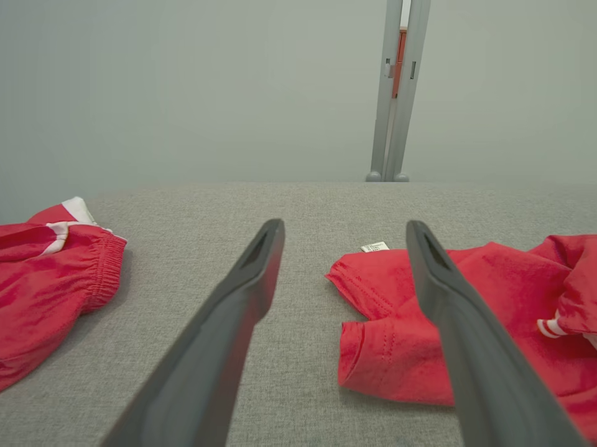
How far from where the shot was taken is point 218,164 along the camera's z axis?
29.77 inches

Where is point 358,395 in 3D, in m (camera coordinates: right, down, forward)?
(0.038, 0.108, 0.189)

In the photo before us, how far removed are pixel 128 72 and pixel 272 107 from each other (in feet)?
0.970

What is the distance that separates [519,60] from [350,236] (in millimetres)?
616

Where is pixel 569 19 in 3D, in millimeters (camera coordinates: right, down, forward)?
(555, -423, 530)

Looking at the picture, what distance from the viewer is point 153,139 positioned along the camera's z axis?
2.382 ft

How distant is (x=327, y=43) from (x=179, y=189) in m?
0.420

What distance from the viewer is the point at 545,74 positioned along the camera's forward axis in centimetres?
59.1

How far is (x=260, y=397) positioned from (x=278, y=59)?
618 millimetres

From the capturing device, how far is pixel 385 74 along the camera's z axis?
0.627 m

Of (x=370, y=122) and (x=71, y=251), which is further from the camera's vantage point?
(x=370, y=122)

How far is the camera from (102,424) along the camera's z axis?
189 mm

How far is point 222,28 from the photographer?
0.594m

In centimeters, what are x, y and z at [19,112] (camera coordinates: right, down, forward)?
(-60.2, -24.1, 69.4)

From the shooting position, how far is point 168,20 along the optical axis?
589 mm

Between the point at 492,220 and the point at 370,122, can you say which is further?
the point at 370,122

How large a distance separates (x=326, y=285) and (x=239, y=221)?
0.138m

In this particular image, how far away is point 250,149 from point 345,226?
18.52 inches

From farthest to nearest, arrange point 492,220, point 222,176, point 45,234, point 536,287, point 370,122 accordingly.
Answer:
1. point 222,176
2. point 370,122
3. point 492,220
4. point 45,234
5. point 536,287

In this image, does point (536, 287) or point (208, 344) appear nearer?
point (208, 344)

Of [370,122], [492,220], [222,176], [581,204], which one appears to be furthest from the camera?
[222,176]

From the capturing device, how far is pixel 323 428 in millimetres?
177

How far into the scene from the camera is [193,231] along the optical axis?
33.8 centimetres
